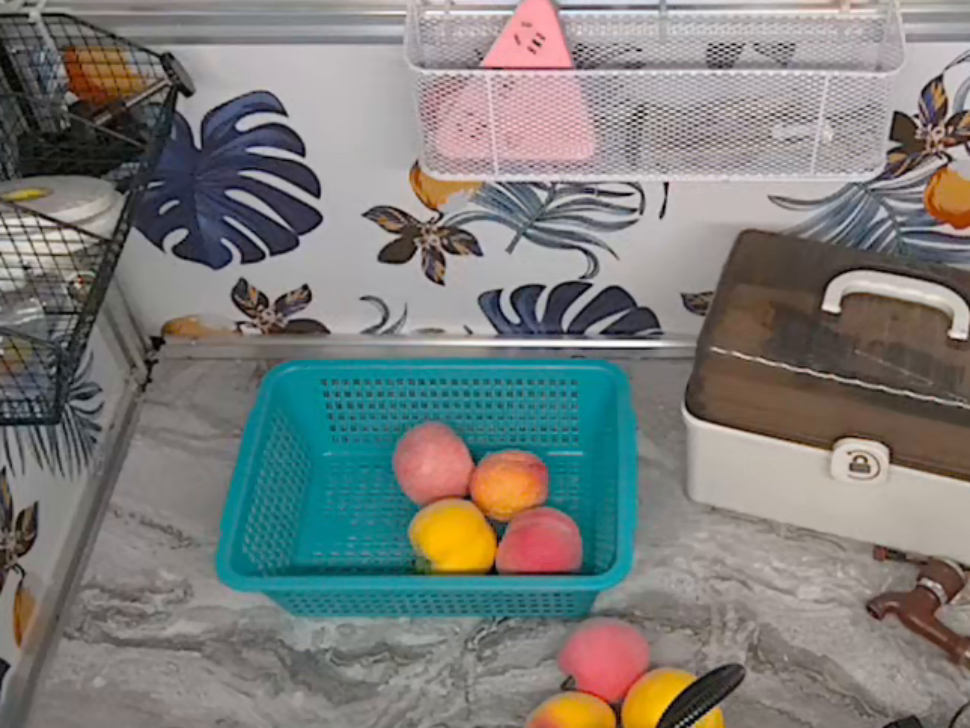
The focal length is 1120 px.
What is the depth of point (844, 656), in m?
1.00
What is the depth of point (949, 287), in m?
0.99
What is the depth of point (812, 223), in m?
1.15
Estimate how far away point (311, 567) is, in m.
1.05
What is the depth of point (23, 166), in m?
0.94
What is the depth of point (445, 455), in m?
1.06
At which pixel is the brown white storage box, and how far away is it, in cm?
(915, 400), 91.5 cm
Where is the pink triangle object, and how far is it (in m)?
(526, 103), 0.909 m
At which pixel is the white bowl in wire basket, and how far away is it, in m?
(21, 228), 0.811 m
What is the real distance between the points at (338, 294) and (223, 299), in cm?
12.6
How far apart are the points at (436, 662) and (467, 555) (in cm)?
9.9
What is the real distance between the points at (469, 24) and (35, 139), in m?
0.40
